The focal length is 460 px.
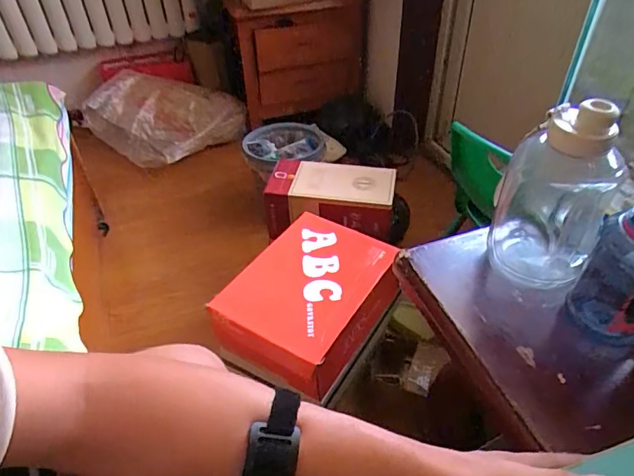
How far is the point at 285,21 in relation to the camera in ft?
5.324

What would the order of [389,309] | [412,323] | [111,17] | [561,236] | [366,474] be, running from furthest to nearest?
[111,17], [412,323], [389,309], [561,236], [366,474]

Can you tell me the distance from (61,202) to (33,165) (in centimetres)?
10.7

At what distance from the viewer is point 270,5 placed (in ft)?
4.969

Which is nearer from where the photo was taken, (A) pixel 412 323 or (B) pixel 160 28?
(A) pixel 412 323

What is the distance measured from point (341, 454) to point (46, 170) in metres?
0.971

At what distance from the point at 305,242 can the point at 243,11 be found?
102.6 cm

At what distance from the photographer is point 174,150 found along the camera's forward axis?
1.615 meters

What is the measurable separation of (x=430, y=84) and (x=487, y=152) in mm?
843

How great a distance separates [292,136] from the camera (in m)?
1.394

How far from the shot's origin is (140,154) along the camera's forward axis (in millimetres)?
1668

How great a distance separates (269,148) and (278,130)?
7.2 centimetres

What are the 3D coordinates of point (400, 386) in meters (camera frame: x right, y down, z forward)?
(0.178, 0.315, 0.966)

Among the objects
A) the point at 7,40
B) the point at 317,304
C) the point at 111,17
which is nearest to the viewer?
the point at 317,304

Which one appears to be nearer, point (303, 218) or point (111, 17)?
point (303, 218)

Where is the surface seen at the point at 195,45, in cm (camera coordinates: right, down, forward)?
(-46.5, -74.2, 178.8)

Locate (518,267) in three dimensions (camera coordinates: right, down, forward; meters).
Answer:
(0.264, 0.038, 0.592)

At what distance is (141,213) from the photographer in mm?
1495

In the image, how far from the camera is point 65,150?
1116mm

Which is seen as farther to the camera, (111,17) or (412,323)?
(111,17)

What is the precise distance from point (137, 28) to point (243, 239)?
1.019 metres

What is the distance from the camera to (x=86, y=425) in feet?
0.984

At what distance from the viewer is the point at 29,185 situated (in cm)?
93.4
